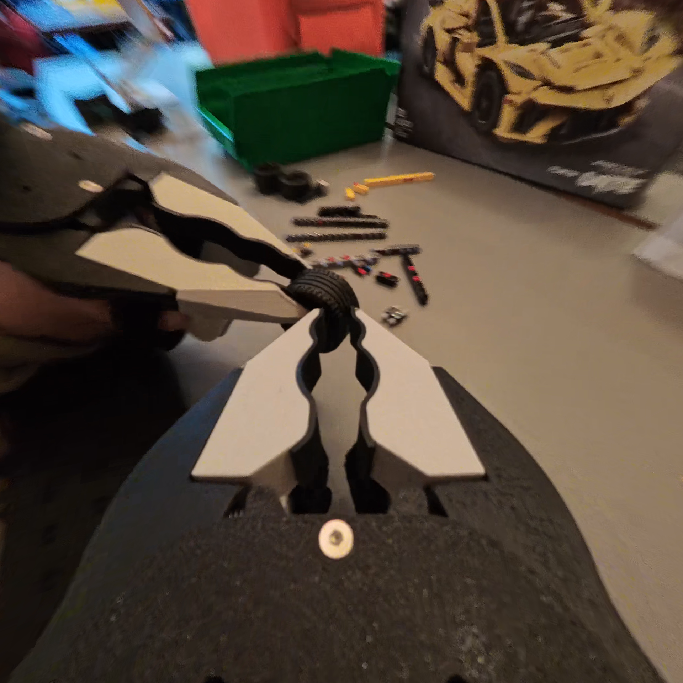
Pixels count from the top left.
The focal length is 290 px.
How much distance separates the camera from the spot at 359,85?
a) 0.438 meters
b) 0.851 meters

a

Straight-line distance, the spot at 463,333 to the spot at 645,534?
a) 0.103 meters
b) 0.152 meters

b

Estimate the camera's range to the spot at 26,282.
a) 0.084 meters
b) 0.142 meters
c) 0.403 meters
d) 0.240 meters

b

